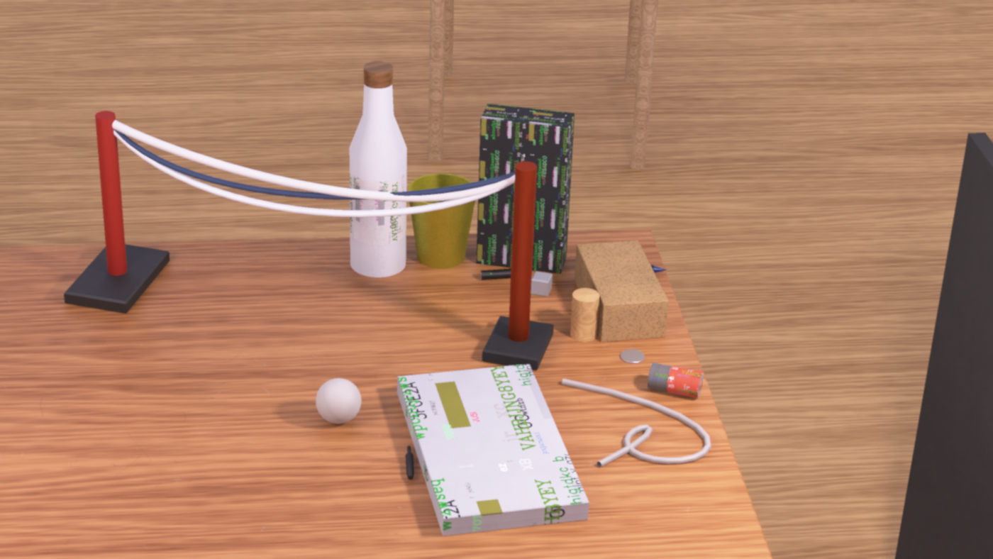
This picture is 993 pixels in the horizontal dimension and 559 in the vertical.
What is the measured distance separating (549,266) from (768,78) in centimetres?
202.5

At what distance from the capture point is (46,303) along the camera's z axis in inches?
78.96

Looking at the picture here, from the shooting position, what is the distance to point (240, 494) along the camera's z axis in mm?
1737

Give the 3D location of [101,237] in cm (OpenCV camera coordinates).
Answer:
(-68.1, -7.3, 335.2)

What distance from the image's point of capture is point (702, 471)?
179.0 centimetres

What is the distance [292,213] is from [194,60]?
69.2 cm

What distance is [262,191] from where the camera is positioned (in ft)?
6.366

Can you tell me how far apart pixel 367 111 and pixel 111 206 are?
0.279 m

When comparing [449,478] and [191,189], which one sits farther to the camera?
[191,189]

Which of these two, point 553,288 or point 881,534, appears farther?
point 881,534

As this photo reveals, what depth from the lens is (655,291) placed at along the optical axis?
198.0 cm

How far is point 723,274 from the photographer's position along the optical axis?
10.861 ft

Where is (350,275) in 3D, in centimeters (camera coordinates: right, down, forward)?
(-15.6, -0.4, 207.5)

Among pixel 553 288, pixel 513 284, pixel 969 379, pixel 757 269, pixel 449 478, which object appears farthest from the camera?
pixel 757 269

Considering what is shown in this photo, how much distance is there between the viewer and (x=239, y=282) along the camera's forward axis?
2055 millimetres

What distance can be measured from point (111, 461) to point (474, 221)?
171.8cm

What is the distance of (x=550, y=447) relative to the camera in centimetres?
177.9
